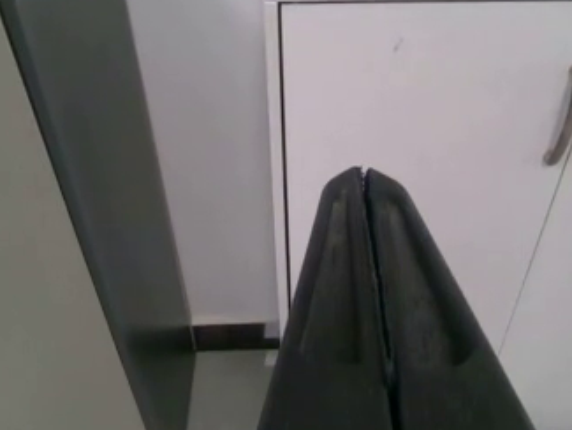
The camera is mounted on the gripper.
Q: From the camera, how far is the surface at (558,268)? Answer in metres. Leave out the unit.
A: 0.554
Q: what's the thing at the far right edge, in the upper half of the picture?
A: it's a curved metal handle.
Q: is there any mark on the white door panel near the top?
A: yes, there's a small faint greyish scuff on it.
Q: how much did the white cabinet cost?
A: can't tell from the photo
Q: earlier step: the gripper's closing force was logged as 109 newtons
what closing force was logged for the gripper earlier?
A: 109 newtons
